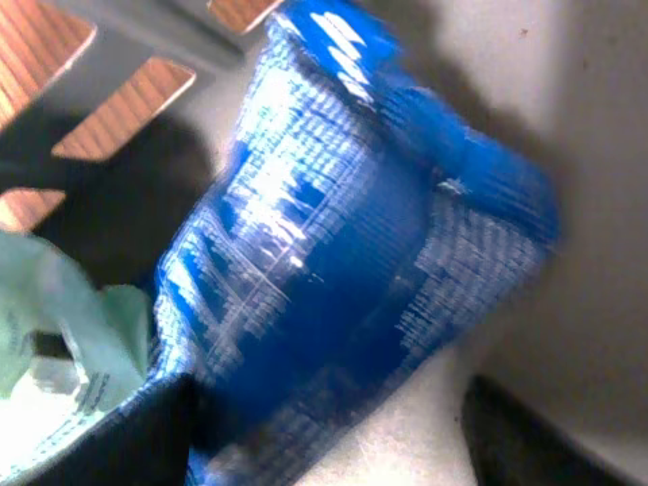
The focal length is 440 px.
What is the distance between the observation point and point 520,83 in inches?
3.29

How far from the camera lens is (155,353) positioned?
0.090m

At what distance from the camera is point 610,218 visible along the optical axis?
84mm

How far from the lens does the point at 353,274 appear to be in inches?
2.70

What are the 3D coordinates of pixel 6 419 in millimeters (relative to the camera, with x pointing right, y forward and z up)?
(-51, 70, -28)

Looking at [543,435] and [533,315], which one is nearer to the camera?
[543,435]

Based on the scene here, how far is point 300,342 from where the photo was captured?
0.072 metres

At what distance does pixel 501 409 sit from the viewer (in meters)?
0.076

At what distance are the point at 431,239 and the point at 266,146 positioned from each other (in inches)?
1.20

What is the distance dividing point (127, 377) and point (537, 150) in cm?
9.4

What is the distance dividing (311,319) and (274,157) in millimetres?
27

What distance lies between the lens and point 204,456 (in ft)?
0.278

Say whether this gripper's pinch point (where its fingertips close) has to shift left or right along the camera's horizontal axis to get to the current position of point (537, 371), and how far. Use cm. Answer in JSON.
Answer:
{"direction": "right", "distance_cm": 4.6}

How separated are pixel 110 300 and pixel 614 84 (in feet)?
0.351

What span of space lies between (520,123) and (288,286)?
55mm

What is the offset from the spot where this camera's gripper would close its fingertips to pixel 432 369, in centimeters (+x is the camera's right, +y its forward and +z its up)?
(2.4, 0.2, 0.6)

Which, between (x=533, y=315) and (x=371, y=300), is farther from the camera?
(x=533, y=315)

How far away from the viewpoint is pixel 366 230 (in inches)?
2.65

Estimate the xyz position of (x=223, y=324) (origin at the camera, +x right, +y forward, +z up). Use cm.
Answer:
(-1.7, 7.6, -1.4)

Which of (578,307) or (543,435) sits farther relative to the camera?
(578,307)

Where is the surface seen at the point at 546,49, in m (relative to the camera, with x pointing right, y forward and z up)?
(0.042, 0.082, 0.037)

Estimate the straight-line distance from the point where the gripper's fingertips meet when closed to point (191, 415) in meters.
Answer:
0.028

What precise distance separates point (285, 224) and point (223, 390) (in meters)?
0.033

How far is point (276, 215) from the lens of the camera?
0.071m
